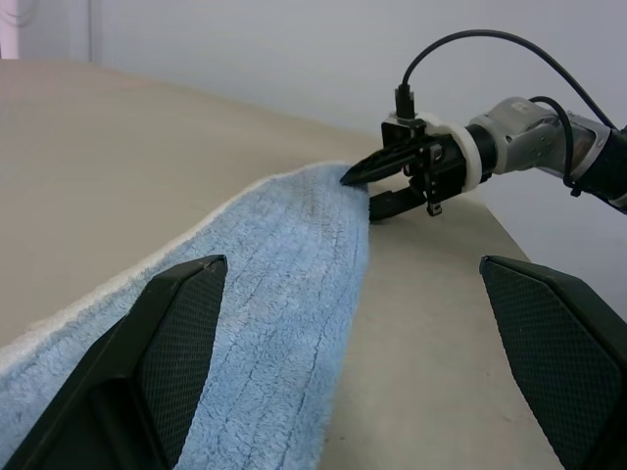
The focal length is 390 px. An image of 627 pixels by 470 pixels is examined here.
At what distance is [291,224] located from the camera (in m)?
0.267

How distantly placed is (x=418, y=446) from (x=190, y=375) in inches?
4.43

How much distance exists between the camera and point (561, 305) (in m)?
0.071

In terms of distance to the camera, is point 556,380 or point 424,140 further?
point 424,140

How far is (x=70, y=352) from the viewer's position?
14.3cm

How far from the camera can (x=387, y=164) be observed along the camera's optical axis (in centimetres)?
31.5

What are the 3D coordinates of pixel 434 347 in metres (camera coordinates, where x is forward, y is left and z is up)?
(0.206, -0.065, -0.059)

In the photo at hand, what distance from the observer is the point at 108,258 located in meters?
0.208

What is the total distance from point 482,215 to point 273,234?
27.0cm

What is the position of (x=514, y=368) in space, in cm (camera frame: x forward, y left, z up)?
(8.7, -4.6, -3.0)

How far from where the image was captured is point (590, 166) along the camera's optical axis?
0.325m

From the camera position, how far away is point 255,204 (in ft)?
0.914

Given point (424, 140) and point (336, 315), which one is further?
point (424, 140)

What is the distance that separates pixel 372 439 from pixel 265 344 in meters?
0.057

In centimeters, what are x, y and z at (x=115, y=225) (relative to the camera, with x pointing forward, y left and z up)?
(23.9, 12.4, 0.7)

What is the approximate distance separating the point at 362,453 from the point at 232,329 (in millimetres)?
72

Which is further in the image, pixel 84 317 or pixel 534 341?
pixel 84 317

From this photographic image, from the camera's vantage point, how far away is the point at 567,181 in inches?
13.38

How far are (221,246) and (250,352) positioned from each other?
84 millimetres

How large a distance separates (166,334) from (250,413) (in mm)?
83

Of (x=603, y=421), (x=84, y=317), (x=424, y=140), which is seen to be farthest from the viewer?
(x=424, y=140)

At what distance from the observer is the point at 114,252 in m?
0.215

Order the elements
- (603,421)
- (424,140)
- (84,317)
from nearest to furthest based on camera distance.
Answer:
(603,421) < (84,317) < (424,140)
